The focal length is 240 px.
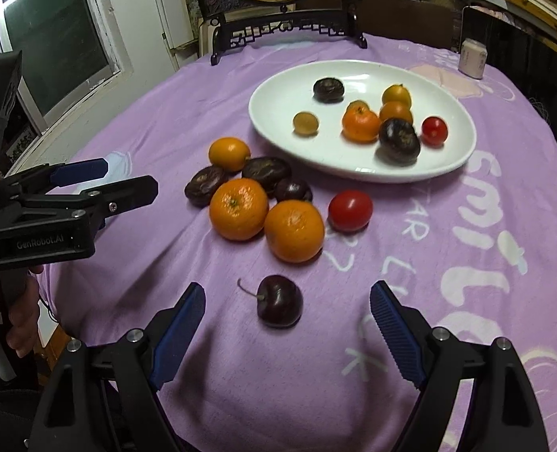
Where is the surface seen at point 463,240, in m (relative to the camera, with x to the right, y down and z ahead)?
(0.145, 0.013, 0.151)

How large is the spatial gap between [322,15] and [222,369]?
0.709 meters

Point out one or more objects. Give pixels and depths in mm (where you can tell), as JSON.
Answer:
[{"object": "red tomato", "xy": [350, 210], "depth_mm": 159}, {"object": "small pale can", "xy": [472, 58]}, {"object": "dark cherry", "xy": [280, 301], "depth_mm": 128}, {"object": "white oval plate", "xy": [277, 112], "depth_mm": 263}]

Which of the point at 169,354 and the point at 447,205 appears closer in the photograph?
the point at 169,354

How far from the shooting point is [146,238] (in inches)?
7.68

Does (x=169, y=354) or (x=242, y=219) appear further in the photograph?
(x=242, y=219)

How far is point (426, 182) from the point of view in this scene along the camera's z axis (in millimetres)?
190

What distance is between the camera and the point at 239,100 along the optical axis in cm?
31.3

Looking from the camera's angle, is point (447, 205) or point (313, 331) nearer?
point (313, 331)

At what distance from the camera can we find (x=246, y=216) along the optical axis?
16.3 centimetres

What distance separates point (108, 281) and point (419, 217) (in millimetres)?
264

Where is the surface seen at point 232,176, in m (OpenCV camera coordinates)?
(-0.043, -0.046, 0.221)

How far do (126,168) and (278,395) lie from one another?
11.62 inches

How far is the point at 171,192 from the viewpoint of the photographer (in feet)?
0.735

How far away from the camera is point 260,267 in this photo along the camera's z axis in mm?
168

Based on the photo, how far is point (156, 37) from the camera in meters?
0.978

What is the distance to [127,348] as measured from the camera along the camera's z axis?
64 millimetres

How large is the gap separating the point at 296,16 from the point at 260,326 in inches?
26.03
